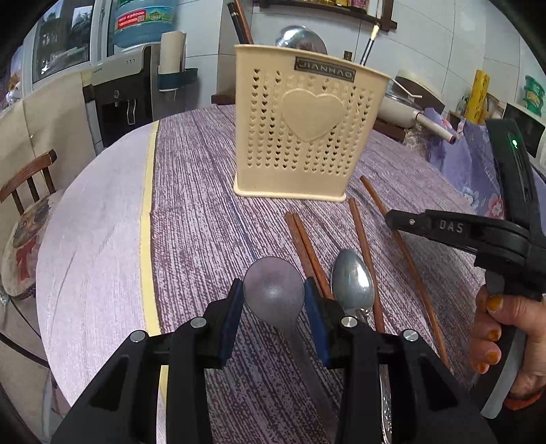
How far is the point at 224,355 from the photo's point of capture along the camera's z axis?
0.067 metres

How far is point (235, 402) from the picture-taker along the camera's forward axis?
91 millimetres

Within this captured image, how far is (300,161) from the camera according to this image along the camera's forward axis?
19.8 centimetres

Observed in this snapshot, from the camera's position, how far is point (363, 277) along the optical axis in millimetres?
145

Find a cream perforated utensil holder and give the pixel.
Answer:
[300,136]

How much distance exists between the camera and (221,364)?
0.063 m

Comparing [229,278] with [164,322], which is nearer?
[164,322]

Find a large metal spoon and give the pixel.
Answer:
(273, 290)

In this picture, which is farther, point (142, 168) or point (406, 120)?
point (406, 120)

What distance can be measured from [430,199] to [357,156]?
203mm

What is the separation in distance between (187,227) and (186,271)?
0.163ft

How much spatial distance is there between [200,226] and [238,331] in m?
0.103

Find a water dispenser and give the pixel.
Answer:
(119, 99)

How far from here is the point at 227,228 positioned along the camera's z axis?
7.38 inches

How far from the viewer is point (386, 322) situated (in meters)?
0.136

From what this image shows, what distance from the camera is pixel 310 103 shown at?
152 millimetres

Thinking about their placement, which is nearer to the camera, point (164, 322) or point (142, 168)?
point (164, 322)

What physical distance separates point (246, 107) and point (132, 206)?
0.158 metres

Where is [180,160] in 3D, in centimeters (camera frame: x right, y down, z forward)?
(-13.5, -10.1, 27.1)

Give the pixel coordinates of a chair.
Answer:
(33, 169)

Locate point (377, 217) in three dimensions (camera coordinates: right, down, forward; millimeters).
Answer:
(123, -15, 228)
